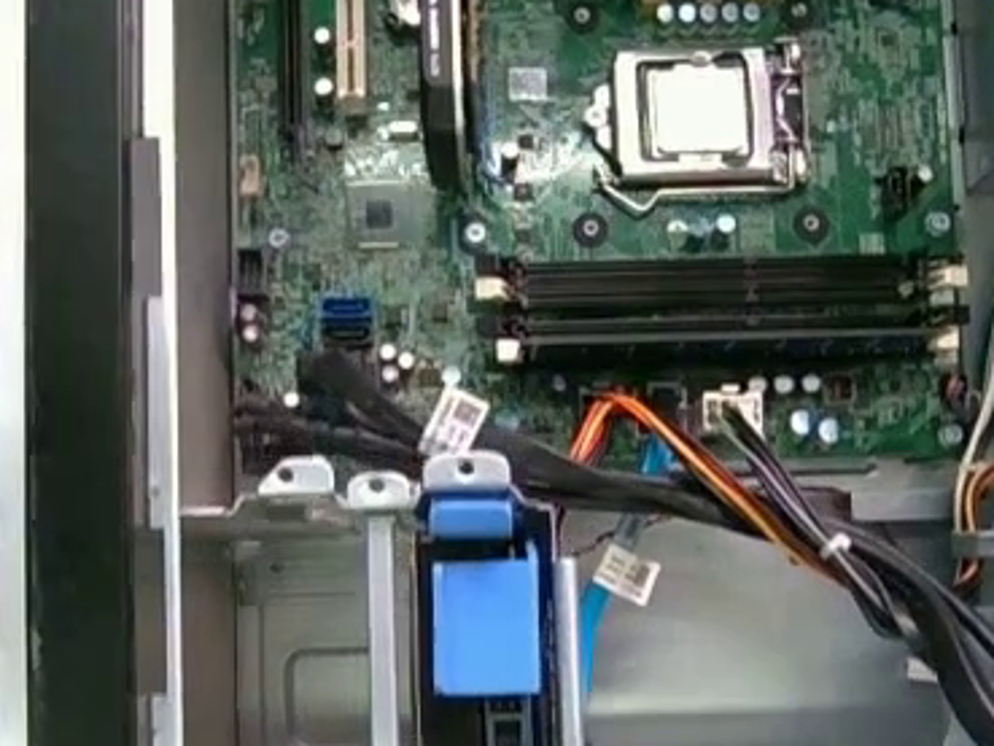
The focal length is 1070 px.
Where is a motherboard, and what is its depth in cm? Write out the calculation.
Pixel: (588, 119)
Opposite edges: (238, 156), (952, 156)
Apparent size = 952 − 238 = 714 px
Actual size ≈ 24.3 cm
Depth = focal length × actual size ÷ apparent size = 1070 × 24.3 ÷ 714 = 36.4 cm
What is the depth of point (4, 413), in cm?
37.0
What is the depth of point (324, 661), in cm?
36.3
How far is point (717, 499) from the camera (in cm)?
30.5
